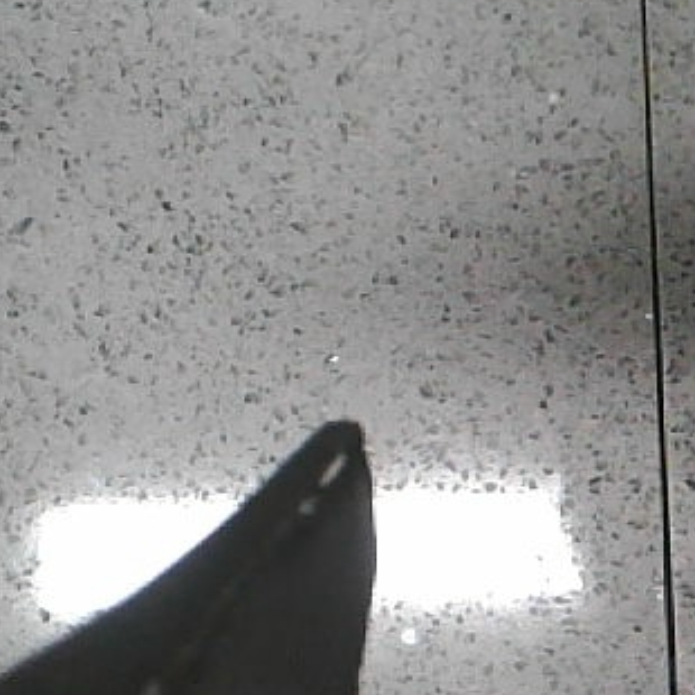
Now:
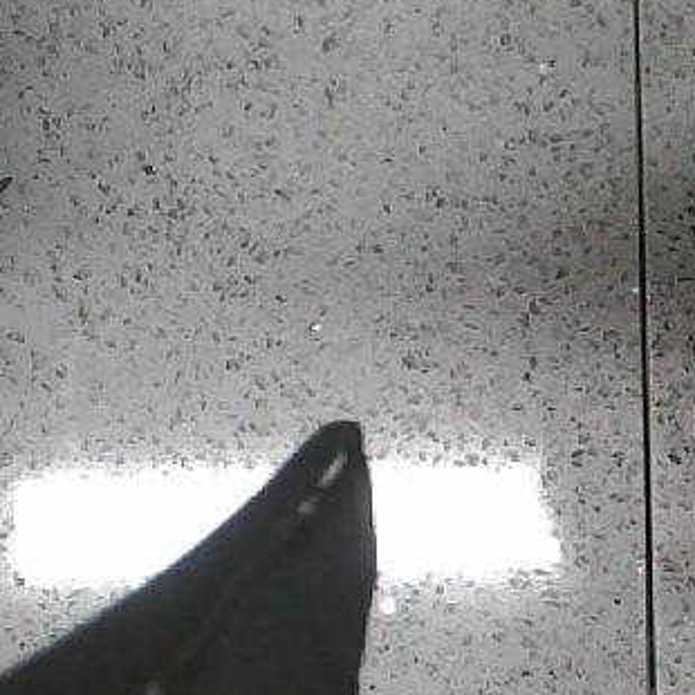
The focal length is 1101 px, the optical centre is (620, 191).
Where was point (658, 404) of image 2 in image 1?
[674, 430]
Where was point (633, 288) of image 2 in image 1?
[647, 314]
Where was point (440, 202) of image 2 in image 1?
[454, 233]
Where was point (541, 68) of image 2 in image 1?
[551, 98]
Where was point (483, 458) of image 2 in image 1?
[500, 486]
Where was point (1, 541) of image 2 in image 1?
[26, 577]
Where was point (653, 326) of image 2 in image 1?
[668, 351]
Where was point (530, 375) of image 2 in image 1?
[546, 403]
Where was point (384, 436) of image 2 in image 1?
[402, 466]
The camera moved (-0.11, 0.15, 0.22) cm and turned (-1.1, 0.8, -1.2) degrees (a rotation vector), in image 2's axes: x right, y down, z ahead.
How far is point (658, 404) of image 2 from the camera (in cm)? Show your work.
Same point in image 1: (674, 430)
Lens distortion: small
Without the rotation = (674, 430) rotated by (1.1, -0.8, 1.2) degrees = (654, 409)
Disparity in y = 409 - 404 = 5 px, too small to triangulate
Depth ≈ 27.1 cm
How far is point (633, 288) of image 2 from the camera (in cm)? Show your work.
Same point in image 1: (647, 314)
Lens distortion: small
Without the rotation = (647, 314) rotated by (1.1, -0.8, 1.2) degrees = (629, 293)
Disparity in y = 293 - 288 = 5 px, too small to triangulate
Depth ≈ 27.2 cm
